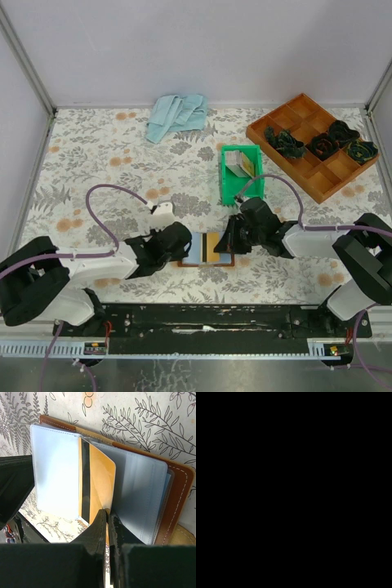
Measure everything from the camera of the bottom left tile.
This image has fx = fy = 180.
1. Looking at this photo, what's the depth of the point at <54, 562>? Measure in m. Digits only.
0.032
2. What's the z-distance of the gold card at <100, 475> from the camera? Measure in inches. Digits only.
5.4
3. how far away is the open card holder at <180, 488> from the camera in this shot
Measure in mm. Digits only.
102
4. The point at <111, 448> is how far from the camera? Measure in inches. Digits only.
5.0
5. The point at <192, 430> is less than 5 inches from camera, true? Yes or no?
Yes
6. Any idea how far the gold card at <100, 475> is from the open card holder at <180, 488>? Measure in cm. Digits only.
6.0
